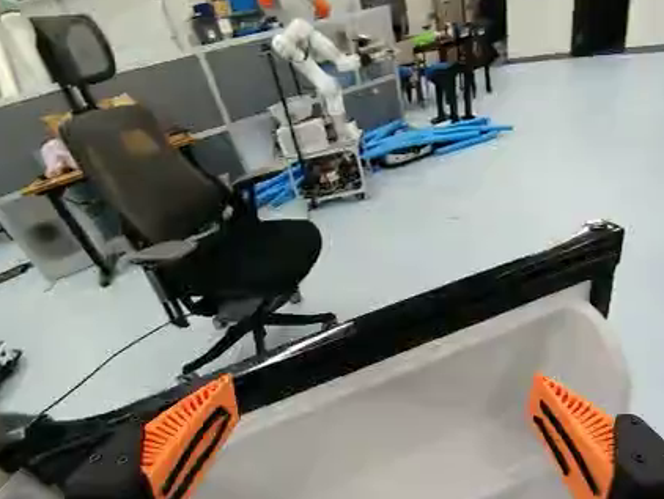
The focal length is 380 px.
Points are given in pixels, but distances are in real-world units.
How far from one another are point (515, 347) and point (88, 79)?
1470mm

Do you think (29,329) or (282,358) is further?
(29,329)

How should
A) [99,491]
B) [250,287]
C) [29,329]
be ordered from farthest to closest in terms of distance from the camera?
[29,329] > [250,287] > [99,491]

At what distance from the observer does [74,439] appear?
10.29 inches

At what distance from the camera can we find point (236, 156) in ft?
11.82

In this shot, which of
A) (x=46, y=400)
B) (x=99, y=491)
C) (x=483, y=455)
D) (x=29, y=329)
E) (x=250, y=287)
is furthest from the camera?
(x=29, y=329)

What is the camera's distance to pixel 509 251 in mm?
1814

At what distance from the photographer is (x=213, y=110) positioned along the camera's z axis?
3.42 meters

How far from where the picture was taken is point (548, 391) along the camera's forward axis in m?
0.14

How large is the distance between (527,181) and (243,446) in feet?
8.79

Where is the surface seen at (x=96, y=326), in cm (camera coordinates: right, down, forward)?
(-134.9, 46.0, 231.9)

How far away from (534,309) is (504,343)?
39mm

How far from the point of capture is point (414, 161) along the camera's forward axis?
3557 mm

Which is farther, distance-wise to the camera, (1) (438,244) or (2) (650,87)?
(2) (650,87)

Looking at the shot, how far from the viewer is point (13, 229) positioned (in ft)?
9.81

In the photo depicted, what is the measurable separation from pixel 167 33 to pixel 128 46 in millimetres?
709

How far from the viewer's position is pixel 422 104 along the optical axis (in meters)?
5.82

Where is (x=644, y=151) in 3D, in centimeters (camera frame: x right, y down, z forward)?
(213.2, -67.8, 241.4)

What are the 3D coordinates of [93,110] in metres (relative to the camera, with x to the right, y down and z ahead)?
(-0.748, -0.429, 1.368)

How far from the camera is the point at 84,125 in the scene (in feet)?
4.28

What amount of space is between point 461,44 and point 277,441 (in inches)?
262.61

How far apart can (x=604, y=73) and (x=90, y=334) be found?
6.41 metres

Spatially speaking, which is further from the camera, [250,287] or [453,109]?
[453,109]
